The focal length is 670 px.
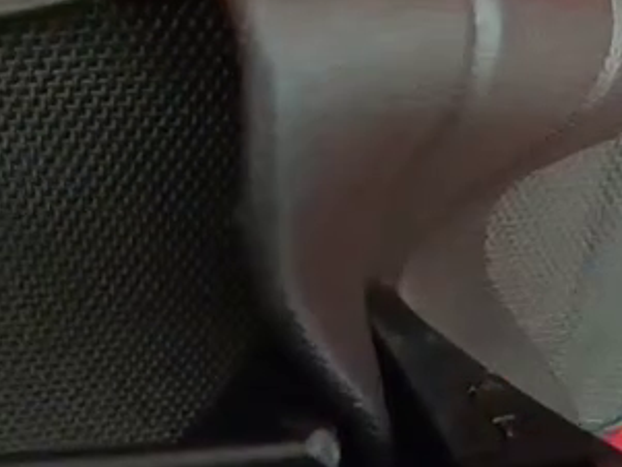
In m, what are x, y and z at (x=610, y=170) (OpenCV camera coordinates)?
(0.059, -0.012, 0.132)

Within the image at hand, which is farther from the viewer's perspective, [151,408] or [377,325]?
[151,408]

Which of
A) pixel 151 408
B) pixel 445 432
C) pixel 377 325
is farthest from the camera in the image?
pixel 151 408

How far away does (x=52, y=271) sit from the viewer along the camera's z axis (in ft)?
0.352

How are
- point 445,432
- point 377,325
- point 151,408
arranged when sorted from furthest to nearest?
point 151,408
point 377,325
point 445,432

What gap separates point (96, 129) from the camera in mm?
99

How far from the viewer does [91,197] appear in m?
0.103

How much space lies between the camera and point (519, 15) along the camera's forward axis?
0.315ft

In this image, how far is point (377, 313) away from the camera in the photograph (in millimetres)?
93

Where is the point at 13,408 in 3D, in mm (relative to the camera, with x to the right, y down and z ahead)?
(-52, 30, 116)

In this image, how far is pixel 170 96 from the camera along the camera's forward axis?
0.100 m

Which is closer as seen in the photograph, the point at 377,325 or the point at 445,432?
the point at 445,432

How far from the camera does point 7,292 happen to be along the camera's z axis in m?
0.107

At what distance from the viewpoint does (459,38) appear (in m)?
0.091

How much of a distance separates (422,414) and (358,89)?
4.1 centimetres

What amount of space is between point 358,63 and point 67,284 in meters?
0.060

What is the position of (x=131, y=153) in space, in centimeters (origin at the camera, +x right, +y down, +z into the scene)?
(-2.8, -1.2, 10.2)

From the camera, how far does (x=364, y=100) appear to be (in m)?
0.087

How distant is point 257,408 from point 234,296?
0.169 feet

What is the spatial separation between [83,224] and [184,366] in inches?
1.30

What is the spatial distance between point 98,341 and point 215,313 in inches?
0.82

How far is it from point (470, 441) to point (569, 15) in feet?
0.228

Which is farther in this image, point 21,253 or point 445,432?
point 21,253
